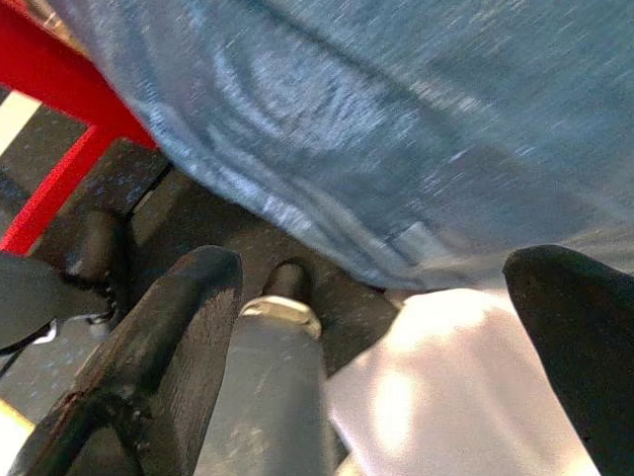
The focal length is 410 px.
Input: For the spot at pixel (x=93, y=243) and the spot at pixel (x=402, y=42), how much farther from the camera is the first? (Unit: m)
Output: Along the optical axis, the spot at pixel (x=93, y=243) is offset behind the spot at pixel (x=402, y=42) by 0.485 m.
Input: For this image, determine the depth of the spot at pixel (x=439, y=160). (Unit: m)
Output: Measured from the camera, the spot at pixel (x=439, y=160) is 0.148 m away.
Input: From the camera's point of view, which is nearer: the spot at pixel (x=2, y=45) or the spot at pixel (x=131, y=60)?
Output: Between the spot at pixel (x=2, y=45) and the spot at pixel (x=131, y=60), the one more in the foreground is the spot at pixel (x=131, y=60).
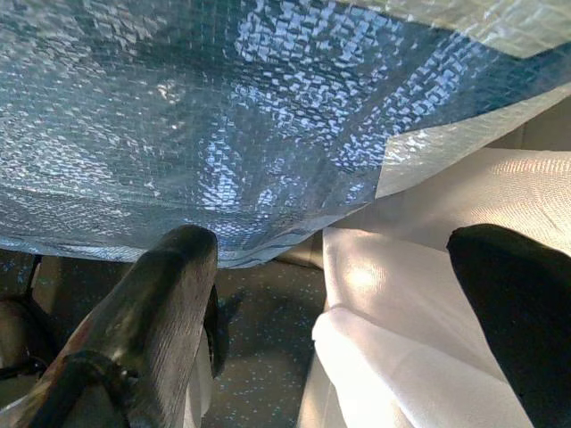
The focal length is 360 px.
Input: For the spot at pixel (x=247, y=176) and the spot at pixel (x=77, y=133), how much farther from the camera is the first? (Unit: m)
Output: Along the optical axis, the spot at pixel (x=247, y=176) is offset behind the spot at pixel (x=77, y=133) by 0.033 m.
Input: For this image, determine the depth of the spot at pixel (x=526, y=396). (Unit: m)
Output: Measured from the camera, the spot at pixel (x=526, y=396) is 0.075 m away.
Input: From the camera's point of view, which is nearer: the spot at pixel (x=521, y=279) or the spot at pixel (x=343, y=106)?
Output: Between the spot at pixel (x=521, y=279) and the spot at pixel (x=343, y=106), the one more in the foreground is the spot at pixel (x=521, y=279).
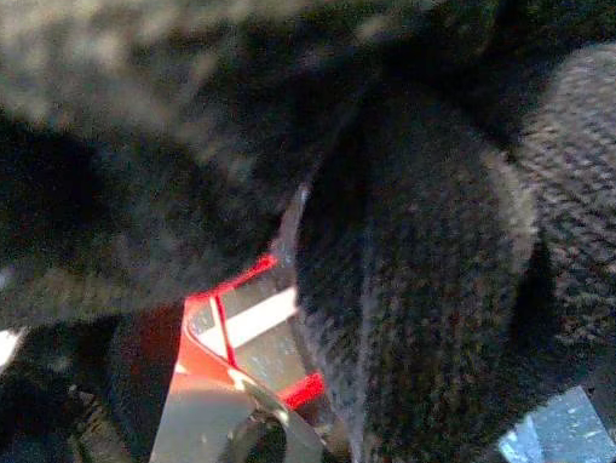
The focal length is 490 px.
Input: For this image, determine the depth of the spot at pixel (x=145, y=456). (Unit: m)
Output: Measured from the camera, the spot at pixel (x=145, y=456) is 0.072 m away.
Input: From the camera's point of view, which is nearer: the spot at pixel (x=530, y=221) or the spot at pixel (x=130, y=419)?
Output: Between the spot at pixel (x=530, y=221) and the spot at pixel (x=130, y=419), the one more in the foreground is the spot at pixel (x=530, y=221).
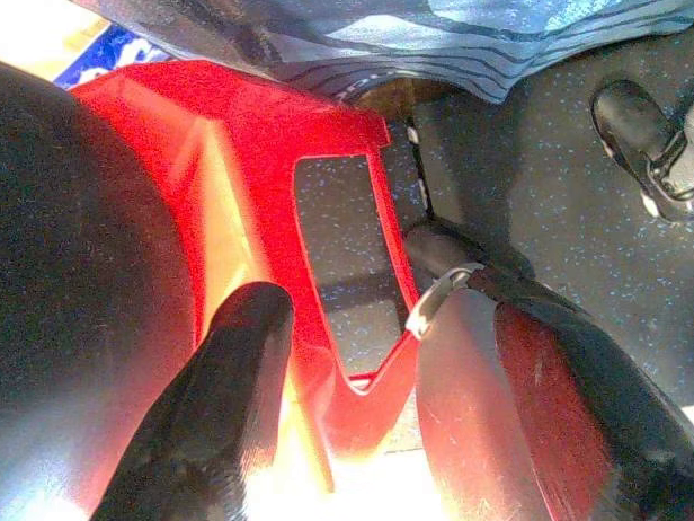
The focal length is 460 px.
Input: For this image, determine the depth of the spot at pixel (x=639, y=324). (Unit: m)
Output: Measured from the camera, the spot at pixel (x=639, y=324) is 0.602 m away.
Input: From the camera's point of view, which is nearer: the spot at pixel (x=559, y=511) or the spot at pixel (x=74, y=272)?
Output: Between the spot at pixel (x=559, y=511) and the spot at pixel (x=74, y=272), the one more in the foreground is the spot at pixel (x=559, y=511).
